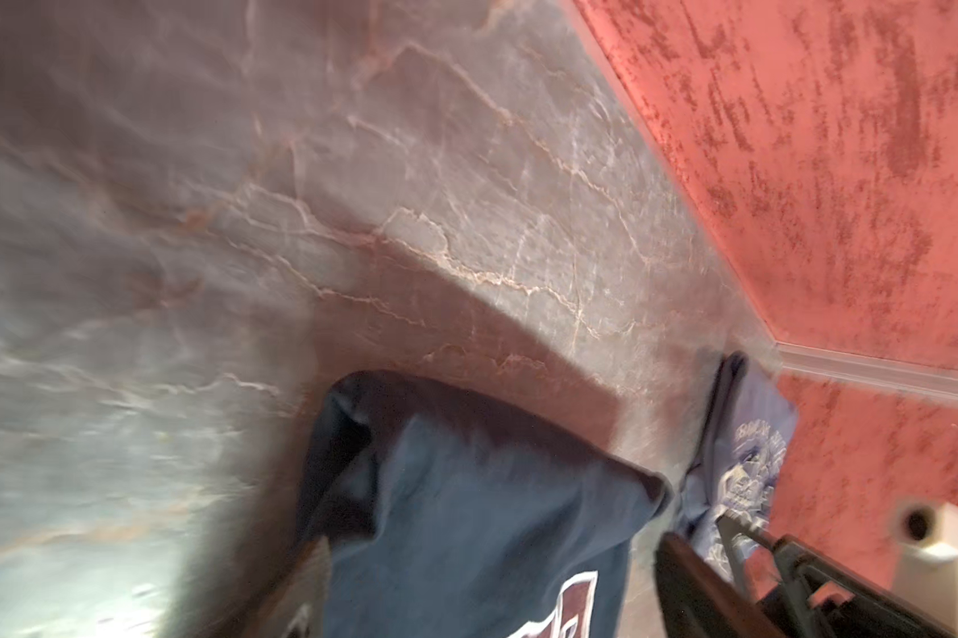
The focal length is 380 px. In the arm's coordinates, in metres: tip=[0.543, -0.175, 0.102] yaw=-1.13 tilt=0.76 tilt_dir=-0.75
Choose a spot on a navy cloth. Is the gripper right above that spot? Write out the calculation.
Navy cloth: pixel (479, 519)
Spot straight below the gripper: (415, 494)
Error right in the picture: about 0.025 m
Error up in the picture: about -0.020 m
Picture right, in the arm's axes = (cos(yaw), sin(yaw)) = (cos(-1.13), sin(-1.13)) = (0.427, -0.904)
Picture up, in the arm's axes = (-sin(yaw), cos(yaw)) = (0.904, 0.427)
Move = error right * picture right + error up * picture up = 0.025 * (0.427, -0.904) + (-0.020) * (0.904, 0.427) = (-0.007, -0.031) m
Target = tip + move = (0.543, -0.175) + (-0.007, -0.031) = (0.536, -0.206) m
Length of the move = sqrt((-0.007)^2 + (-0.031)^2) = 0.032 m
Lined up (within 0.02 m)? 0.032 >= 0.02, so no
